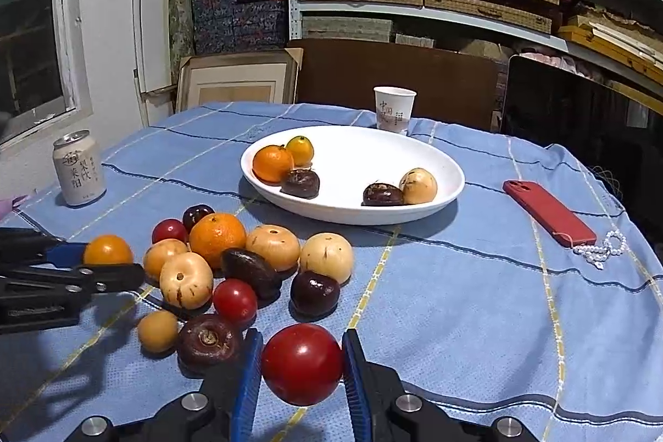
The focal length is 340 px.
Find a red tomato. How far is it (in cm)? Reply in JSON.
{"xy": [302, 364], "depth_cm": 10.5}
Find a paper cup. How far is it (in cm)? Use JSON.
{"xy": [393, 109], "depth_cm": 51.1}
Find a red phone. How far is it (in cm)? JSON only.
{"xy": [547, 211], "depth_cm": 34.2}
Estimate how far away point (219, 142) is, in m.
0.530
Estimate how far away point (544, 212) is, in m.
0.340
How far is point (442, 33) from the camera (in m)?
1.106
